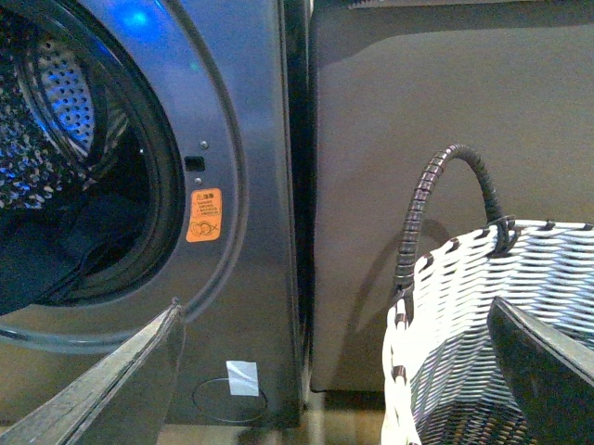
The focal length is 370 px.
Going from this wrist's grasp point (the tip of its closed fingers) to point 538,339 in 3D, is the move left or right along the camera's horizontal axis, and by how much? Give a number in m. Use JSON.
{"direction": "right", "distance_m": 0.046}

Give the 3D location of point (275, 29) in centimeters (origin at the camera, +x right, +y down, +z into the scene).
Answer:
(-1.7, -15.0, 27.8)

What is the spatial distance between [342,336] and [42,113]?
76.4 cm

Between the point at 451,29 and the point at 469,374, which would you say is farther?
the point at 469,374

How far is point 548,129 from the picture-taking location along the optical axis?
1.039ft

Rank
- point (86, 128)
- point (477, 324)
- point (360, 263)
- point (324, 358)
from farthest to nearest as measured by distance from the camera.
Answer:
point (86, 128)
point (324, 358)
point (360, 263)
point (477, 324)

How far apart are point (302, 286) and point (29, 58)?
27.80 inches

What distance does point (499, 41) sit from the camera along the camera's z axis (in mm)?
287

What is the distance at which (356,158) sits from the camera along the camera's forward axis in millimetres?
346

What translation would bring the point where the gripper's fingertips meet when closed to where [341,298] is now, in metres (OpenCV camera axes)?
(0.044, 0.062, 0.335)

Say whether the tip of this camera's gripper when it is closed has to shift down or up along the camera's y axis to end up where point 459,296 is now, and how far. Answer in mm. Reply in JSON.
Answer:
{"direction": "down", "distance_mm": 37}

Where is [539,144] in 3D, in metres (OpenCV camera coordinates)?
(0.214, -0.073, 0.324)

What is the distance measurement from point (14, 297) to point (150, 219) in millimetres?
196

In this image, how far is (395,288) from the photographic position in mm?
229

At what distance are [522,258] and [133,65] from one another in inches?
14.54

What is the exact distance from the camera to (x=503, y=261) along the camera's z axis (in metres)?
0.316

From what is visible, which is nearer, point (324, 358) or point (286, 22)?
point (286, 22)

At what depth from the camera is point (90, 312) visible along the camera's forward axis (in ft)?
1.459

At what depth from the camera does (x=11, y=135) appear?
72.1 cm

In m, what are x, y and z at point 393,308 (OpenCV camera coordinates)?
(0.056, 0.048, 0.217)

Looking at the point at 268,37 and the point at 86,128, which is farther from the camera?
the point at 86,128

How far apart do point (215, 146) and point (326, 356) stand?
318 mm

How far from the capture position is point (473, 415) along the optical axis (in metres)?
0.433

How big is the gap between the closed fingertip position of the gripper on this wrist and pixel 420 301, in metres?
0.183

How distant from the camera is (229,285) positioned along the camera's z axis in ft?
1.318

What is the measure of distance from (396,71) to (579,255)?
0.733 ft

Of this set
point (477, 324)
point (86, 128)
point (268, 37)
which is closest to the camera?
point (268, 37)
